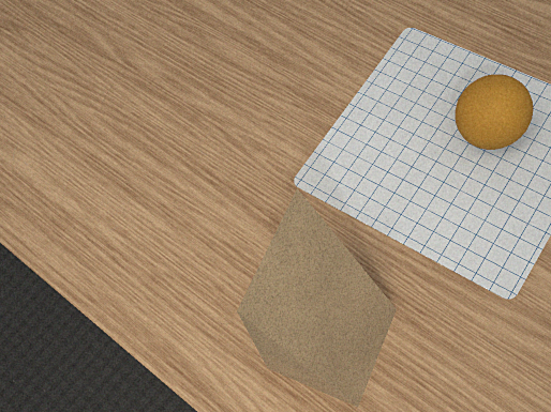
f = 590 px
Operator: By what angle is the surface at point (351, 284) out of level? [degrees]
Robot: 63
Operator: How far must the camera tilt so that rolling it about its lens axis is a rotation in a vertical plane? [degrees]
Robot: 61
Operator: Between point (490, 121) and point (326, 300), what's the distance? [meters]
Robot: 0.252
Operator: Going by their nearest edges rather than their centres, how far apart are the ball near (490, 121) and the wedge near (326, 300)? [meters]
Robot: 0.187
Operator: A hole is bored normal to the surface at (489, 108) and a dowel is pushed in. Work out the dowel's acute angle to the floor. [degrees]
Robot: 55
